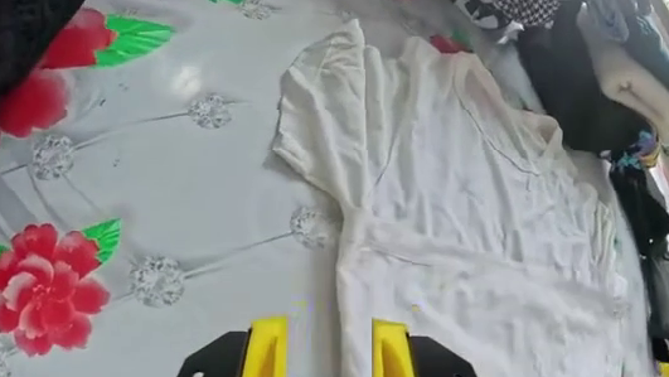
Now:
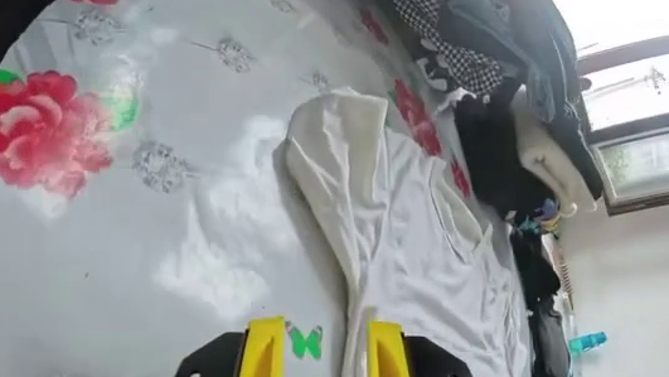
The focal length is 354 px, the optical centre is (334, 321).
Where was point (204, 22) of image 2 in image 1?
[168, 83]
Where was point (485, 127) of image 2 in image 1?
[555, 58]
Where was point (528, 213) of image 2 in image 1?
[624, 149]
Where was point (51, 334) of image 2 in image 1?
out of view
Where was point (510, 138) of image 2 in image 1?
[586, 65]
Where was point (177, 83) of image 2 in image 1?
[153, 177]
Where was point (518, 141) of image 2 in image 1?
[595, 68]
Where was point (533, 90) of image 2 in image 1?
[596, 8]
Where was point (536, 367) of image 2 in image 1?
[651, 322]
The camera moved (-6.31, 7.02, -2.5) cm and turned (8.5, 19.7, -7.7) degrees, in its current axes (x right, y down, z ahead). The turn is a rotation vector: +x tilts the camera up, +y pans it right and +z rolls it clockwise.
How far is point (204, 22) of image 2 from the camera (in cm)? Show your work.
Same point in image 1: (168, 83)
Lens distortion: too large to triangulate
Estimated depth ≈ 20.4 cm
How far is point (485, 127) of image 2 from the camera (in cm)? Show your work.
Same point in image 1: (555, 58)
Lens distortion: too large to triangulate
Estimated depth ≈ 65.3 cm
